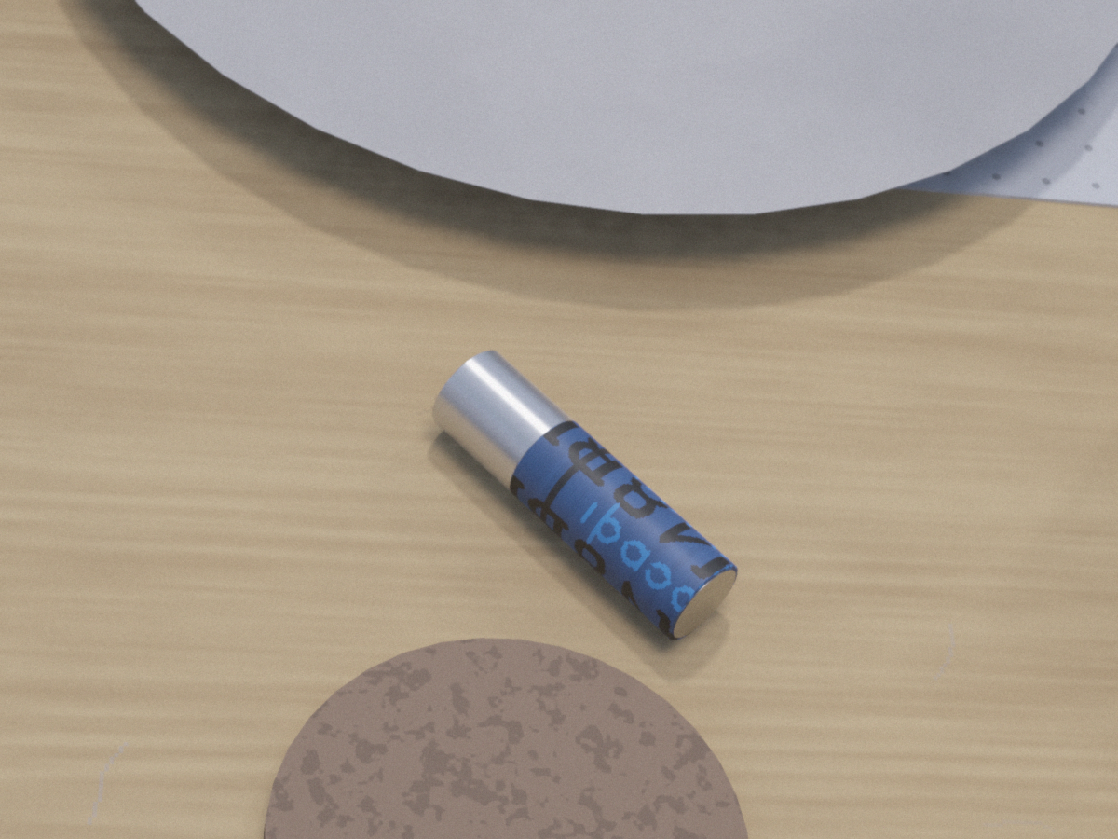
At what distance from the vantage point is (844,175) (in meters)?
0.560

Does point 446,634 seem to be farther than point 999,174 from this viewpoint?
No

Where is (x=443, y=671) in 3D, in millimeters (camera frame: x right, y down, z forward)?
(-21, 46, 490)

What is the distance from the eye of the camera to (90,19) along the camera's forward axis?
0.582 meters

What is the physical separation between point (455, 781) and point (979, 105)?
0.656 ft

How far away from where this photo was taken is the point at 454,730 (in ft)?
1.582

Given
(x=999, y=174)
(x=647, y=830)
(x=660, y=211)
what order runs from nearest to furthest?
(x=647, y=830), (x=660, y=211), (x=999, y=174)

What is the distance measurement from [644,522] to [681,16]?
15.1 centimetres

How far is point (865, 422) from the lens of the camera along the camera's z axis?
545 millimetres

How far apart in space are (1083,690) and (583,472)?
0.341ft

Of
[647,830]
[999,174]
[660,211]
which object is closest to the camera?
[647,830]

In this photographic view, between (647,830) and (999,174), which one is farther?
(999,174)

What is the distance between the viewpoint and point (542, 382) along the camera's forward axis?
0.539 metres

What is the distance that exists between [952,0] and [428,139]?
0.444 ft

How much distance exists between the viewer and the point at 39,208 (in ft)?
1.797

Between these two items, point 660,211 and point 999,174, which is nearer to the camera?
point 660,211

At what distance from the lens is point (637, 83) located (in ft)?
1.917

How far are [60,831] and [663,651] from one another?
116mm

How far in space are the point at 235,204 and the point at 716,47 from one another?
0.382 feet

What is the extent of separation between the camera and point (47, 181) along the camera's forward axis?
1.812ft

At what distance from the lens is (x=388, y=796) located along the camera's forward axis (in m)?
0.472

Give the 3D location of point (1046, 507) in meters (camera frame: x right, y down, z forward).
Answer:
(0.097, 0.018, 0.539)

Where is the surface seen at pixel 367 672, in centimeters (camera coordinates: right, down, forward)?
(-3.4, 4.6, 48.7)
